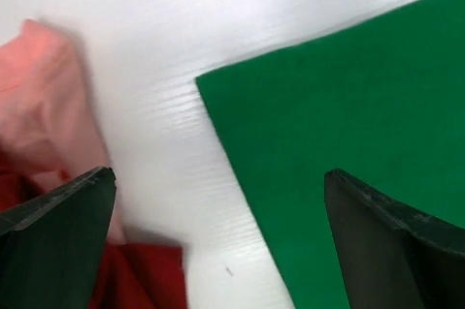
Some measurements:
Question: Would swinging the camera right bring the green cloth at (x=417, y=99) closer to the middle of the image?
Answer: yes

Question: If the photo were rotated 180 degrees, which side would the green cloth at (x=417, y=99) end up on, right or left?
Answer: left

